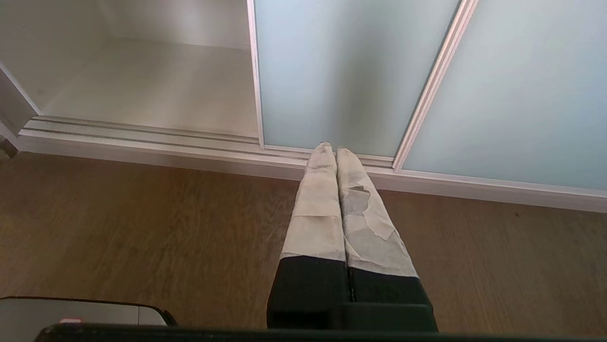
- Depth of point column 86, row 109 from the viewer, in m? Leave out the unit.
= 0.995
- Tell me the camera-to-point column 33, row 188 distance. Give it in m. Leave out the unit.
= 0.880
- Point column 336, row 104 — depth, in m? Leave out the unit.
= 0.792
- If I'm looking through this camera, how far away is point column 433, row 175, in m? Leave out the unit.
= 0.907
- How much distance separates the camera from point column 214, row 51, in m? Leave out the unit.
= 1.243
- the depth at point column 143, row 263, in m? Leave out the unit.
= 0.773
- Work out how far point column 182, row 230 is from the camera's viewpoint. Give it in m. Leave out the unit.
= 0.835
